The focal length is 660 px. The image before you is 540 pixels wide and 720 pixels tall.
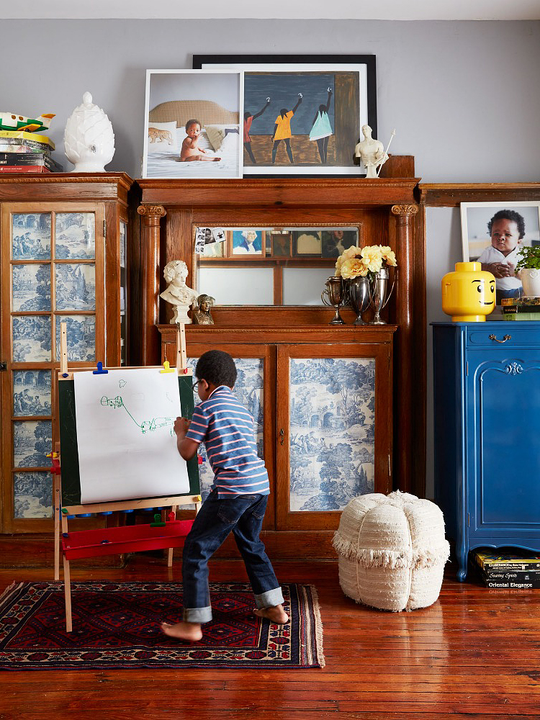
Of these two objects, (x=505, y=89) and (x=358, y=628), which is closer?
(x=358, y=628)

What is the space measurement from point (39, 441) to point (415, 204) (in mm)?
2428

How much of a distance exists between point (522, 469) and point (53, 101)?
10.8 feet

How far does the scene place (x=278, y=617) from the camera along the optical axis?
2.79 metres

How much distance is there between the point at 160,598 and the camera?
10.0 feet

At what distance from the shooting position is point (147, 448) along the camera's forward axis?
3039mm

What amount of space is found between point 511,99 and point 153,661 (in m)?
3.52

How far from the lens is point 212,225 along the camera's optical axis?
3.82 metres

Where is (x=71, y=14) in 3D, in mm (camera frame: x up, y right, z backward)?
(1985, -1140, -3799)

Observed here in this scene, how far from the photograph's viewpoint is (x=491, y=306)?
3455 mm

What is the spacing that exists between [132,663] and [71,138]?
2596 mm

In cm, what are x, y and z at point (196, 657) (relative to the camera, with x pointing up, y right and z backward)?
(-113, -28, -252)

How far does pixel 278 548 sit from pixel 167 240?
1860 millimetres

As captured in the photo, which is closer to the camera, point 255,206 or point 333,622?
point 333,622

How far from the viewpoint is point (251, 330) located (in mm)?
3576

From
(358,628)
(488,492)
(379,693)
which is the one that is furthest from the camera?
(488,492)

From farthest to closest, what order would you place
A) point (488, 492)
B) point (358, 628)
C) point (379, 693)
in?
point (488, 492) > point (358, 628) > point (379, 693)

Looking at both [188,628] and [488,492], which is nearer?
[188,628]

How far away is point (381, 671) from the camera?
7.91 ft

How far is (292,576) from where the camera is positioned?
338 centimetres

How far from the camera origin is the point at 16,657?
2527 mm

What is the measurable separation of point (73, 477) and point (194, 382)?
3.13 feet

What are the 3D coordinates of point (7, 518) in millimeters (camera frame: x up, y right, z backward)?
(-853, -1410, -3551)
